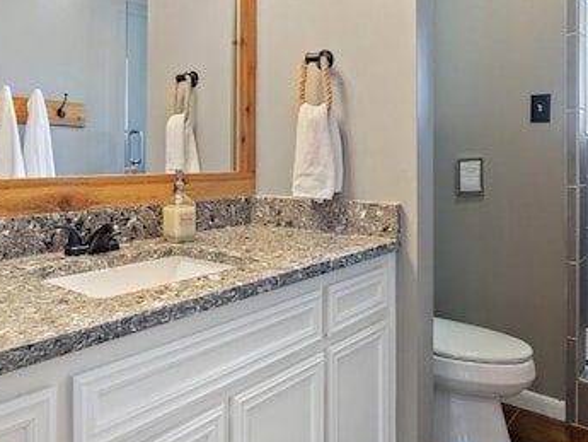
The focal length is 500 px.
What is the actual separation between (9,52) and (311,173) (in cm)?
96

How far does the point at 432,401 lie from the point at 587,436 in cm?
91

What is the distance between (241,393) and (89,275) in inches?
17.7

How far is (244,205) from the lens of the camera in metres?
1.87

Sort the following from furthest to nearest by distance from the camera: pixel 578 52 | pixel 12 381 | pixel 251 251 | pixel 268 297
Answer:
pixel 578 52 > pixel 251 251 > pixel 268 297 > pixel 12 381

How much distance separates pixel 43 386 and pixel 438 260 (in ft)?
6.99

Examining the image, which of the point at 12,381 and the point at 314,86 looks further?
the point at 314,86

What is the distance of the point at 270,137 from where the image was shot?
1858 millimetres

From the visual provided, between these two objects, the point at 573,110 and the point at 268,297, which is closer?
the point at 268,297

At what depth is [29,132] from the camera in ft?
4.06

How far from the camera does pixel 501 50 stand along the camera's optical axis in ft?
7.65

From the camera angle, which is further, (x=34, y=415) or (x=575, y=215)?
(x=575, y=215)

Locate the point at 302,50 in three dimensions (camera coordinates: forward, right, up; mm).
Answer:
(1740, 25, 603)

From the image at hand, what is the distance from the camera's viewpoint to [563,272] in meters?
2.31

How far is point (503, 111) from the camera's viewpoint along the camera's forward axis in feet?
7.73

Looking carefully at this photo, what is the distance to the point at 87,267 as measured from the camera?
1159 millimetres

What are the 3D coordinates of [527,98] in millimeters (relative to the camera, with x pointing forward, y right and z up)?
(2302, 988, 542)

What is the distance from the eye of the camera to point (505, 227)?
94.7 inches

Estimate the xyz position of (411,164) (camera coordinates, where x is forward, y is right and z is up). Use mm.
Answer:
(1555, 338, 174)

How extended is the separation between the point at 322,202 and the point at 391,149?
0.29 metres

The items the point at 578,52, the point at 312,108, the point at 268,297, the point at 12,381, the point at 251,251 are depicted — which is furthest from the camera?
the point at 578,52

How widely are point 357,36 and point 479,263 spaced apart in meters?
1.32

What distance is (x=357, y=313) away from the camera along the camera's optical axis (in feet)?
4.67
